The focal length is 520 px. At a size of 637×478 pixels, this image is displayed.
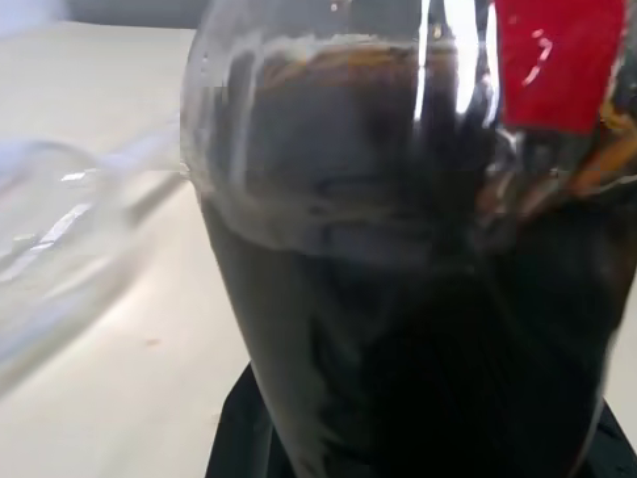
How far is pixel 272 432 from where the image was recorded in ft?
0.207

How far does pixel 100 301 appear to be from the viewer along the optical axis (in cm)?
23.7

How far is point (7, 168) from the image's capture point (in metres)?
0.343

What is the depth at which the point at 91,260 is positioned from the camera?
260 millimetres

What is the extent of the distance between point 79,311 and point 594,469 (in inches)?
8.60

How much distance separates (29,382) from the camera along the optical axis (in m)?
0.201

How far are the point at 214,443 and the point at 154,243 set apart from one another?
0.216 meters

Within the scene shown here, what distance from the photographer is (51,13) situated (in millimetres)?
855

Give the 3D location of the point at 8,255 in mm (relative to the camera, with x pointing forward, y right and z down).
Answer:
(268, -154, 8)

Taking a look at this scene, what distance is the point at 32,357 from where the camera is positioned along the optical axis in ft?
0.695

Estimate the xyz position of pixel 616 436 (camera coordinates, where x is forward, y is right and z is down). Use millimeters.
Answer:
(72, 43, 29)

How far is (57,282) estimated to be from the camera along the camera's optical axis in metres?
0.248

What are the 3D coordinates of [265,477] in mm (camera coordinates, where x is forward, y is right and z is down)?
(62, -6, 28)

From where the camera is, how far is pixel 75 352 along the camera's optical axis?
0.213m
